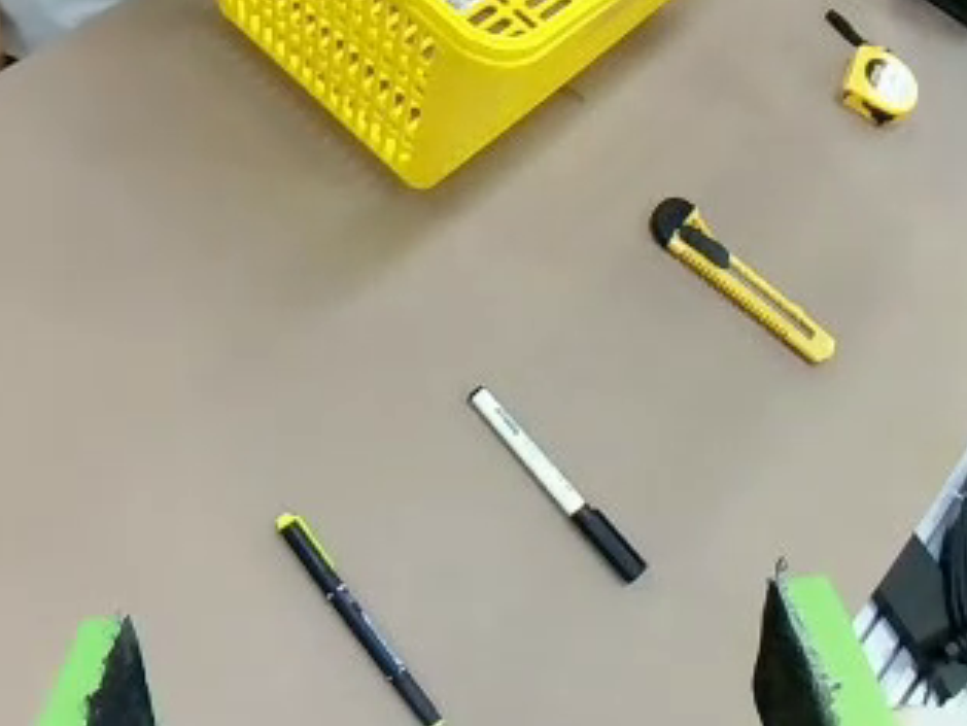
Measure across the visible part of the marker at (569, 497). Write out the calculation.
Real size: about 13.7 cm
Opposite edges: (473, 390), (638, 575)
Size in pixels = sqrt((638 - 473)^2 + (575 - 390)^2) = 248 px
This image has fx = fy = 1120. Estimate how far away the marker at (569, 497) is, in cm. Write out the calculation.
Depth = focal length * real size / size in pixels = 1120 * 13.7 / 248 = 61.9 cm
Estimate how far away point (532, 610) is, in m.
0.57
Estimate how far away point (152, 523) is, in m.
0.56
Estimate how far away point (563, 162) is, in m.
0.71
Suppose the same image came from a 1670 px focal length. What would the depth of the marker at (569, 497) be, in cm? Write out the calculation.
Depth = focal length * real size / size in pixels = 1670 * 13.7 / 248 = 92.3 cm
